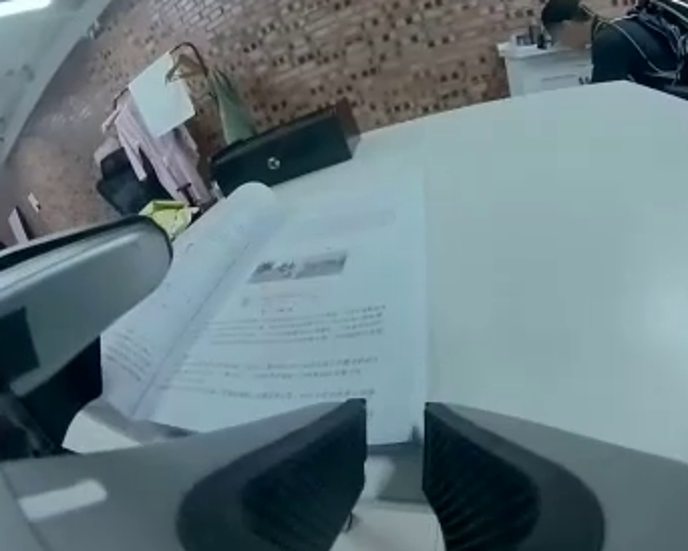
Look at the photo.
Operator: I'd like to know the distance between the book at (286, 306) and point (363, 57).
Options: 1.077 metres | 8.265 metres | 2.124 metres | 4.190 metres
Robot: 2.124 metres
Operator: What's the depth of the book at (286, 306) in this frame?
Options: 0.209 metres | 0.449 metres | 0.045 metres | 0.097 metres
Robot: 0.209 metres
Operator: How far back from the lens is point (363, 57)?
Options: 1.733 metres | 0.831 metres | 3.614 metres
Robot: 1.733 metres
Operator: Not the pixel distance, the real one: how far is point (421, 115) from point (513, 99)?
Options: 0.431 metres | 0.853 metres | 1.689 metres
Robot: 1.689 metres
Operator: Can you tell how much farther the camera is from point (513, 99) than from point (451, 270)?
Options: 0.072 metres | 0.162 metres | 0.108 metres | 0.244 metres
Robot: 0.244 metres
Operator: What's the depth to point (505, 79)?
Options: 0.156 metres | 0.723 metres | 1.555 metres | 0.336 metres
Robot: 1.555 metres
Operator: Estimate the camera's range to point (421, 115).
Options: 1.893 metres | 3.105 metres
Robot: 1.893 metres
